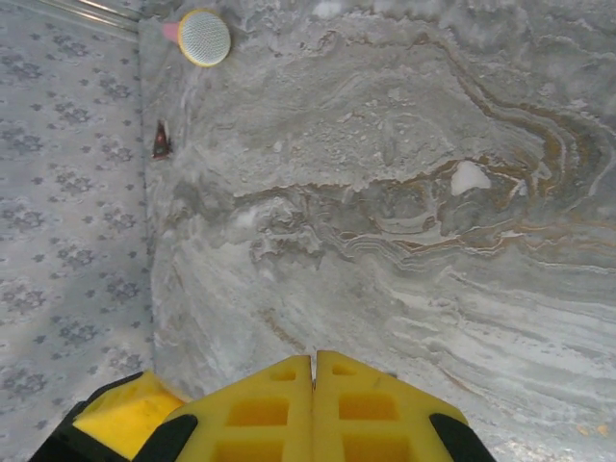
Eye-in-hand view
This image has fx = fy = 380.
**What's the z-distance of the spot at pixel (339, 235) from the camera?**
Close to 277 millimeters.

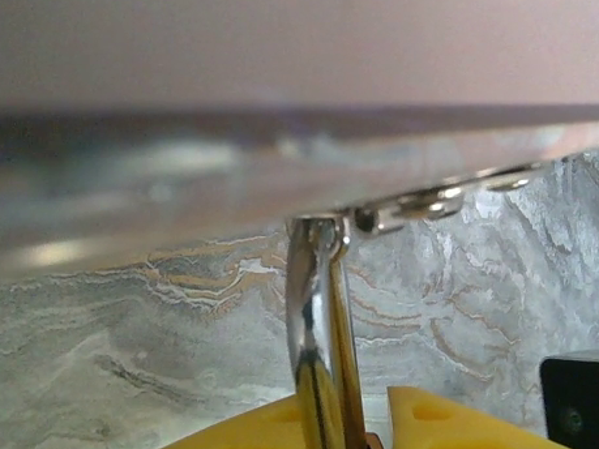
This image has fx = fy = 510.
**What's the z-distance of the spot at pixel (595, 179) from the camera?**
Close to 304 millimeters.

